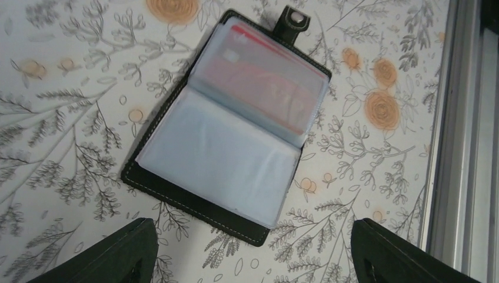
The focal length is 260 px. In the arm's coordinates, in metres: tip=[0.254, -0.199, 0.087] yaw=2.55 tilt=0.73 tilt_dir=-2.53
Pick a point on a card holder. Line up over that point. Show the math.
Card holder: pixel (219, 184)
Spot straight below the gripper: (219, 219)
Error right in the image ~ -0.002 m
Error up in the image ~ 0.023 m
Image right, in the arm's axes = (cos(yaw), sin(yaw)) = (cos(2.55), sin(2.55)) = (-0.830, 0.558)
Image up, in the arm's axes = (-sin(yaw), cos(yaw)) = (-0.558, -0.830)
Move = error right * image right + error up * image up = -0.002 * (-0.830, 0.558) + 0.023 * (-0.558, -0.830) = (-0.011, -0.020) m
New position = tip + move = (0.254, -0.199) + (-0.011, -0.020) = (0.243, -0.219) m
Distance to move = sqrt((-0.011)**2 + (-0.020)**2) = 0.023 m
Lined up before the move (within 0.02 m)? 0.023 >= 0.02, so no
